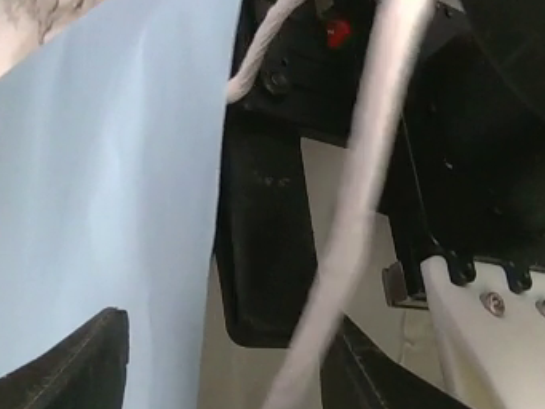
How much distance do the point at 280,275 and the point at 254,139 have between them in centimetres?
3.3

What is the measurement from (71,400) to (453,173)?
0.309ft

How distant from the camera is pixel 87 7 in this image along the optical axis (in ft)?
1.43

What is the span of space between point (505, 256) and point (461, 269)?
1.6 cm

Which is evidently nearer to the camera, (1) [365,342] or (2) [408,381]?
(2) [408,381]

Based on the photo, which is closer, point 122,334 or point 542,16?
point 542,16

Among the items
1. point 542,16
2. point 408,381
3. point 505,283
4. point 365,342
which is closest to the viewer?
point 542,16

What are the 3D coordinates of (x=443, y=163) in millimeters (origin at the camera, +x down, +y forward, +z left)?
(-9, 143, -38)

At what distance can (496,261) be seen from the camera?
141 millimetres

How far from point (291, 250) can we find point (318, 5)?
69 mm

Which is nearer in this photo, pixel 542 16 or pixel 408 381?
pixel 542 16

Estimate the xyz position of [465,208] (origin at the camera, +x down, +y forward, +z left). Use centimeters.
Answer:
(0.1, 14.1, -4.3)

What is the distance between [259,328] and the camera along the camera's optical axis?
127 millimetres

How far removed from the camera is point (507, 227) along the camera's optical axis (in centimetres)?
14.7

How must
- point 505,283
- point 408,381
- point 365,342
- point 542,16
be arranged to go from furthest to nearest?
point 505,283 > point 365,342 > point 408,381 > point 542,16

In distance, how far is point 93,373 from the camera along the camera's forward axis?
0.11 metres

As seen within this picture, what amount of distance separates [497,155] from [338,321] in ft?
0.16

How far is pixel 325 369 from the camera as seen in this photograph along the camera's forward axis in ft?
0.42

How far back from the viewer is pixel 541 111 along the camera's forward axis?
0.210 ft

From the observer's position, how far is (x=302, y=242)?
0.14m

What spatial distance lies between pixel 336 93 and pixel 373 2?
0.077 feet

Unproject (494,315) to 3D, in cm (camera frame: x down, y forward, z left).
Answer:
(2.3, 13.2, -4.6)

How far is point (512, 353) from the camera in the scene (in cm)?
12.7
